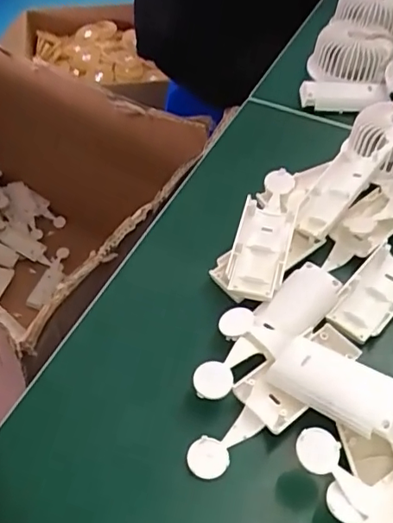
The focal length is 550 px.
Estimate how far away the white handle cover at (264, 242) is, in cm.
41.2
